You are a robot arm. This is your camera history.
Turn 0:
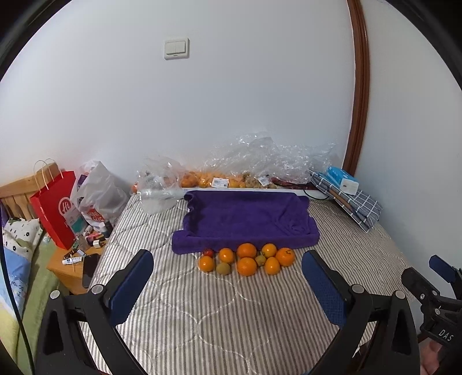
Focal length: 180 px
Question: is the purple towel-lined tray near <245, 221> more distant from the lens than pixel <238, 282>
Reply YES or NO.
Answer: YES

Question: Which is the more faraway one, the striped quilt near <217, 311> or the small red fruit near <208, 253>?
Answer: The small red fruit

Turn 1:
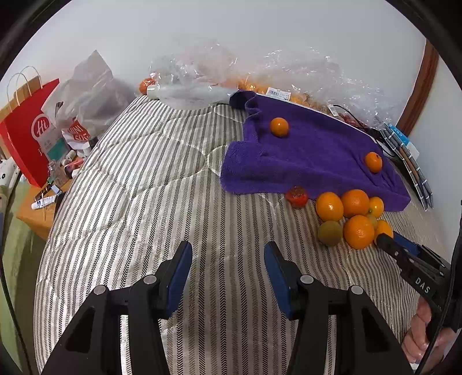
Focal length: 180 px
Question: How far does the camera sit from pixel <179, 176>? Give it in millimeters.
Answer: 191 mm

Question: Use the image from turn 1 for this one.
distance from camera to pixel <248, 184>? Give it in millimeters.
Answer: 182 mm

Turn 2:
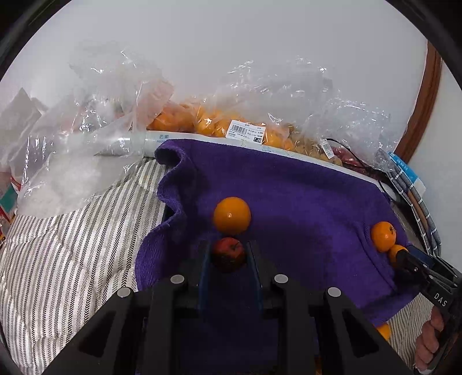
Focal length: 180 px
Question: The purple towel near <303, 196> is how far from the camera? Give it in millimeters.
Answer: 215 mm

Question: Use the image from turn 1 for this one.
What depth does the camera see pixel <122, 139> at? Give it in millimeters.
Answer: 219 mm

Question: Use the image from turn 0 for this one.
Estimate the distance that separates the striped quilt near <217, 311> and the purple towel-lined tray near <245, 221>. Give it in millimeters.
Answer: 267 mm

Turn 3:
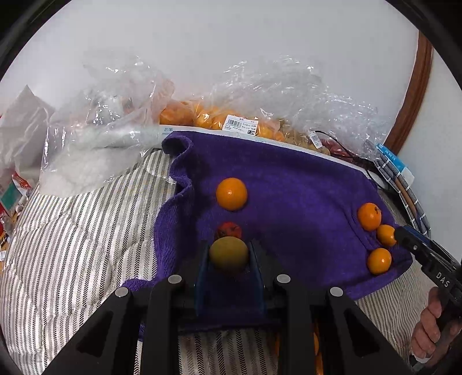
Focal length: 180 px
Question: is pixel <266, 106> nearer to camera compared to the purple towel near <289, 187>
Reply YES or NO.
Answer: NO

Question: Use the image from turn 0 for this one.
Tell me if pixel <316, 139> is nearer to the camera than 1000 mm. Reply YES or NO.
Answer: YES

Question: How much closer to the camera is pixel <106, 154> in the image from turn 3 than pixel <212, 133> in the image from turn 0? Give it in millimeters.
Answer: 425 mm

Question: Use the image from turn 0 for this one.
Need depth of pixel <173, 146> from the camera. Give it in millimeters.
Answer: 637 mm

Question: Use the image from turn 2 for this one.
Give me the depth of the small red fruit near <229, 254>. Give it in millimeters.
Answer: 110 mm

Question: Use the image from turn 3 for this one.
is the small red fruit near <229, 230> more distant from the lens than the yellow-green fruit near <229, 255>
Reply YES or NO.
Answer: YES

